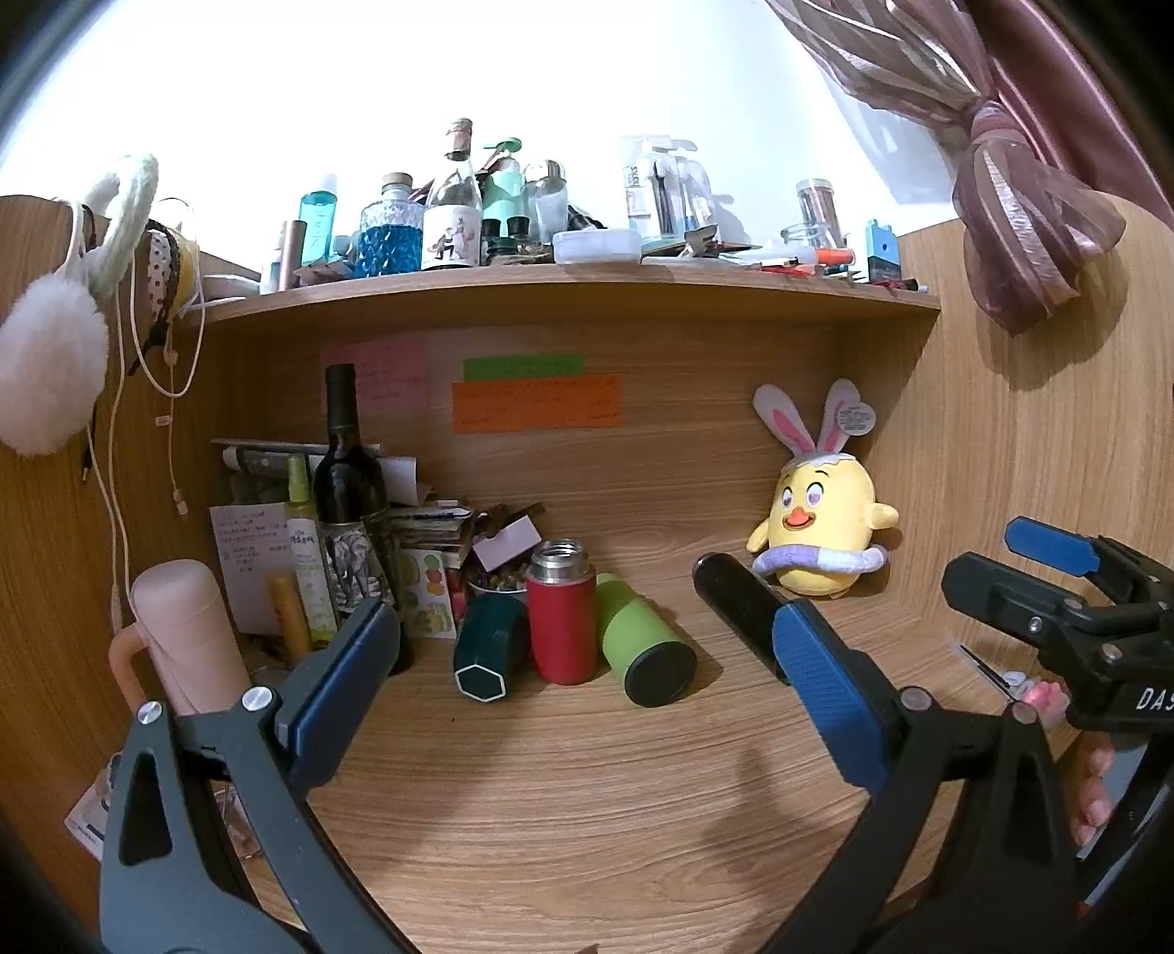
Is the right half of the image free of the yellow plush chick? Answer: no
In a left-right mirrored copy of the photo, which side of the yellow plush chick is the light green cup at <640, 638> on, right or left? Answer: right
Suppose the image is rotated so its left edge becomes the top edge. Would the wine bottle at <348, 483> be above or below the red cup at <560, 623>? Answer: above
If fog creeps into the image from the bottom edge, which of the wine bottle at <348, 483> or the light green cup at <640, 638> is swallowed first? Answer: the light green cup
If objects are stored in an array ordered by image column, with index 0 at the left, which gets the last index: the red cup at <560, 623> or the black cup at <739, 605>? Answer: the black cup
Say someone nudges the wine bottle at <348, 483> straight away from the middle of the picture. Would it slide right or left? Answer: left
